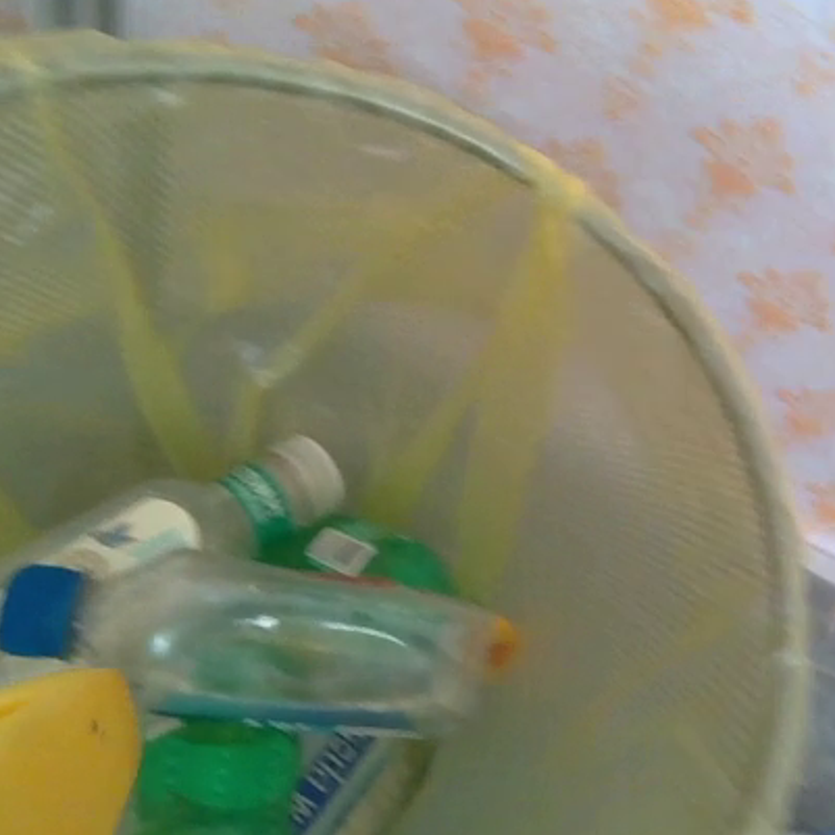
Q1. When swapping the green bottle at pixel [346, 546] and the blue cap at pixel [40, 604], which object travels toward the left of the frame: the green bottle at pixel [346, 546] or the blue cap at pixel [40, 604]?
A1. the green bottle

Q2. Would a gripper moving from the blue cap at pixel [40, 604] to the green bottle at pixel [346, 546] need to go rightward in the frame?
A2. yes

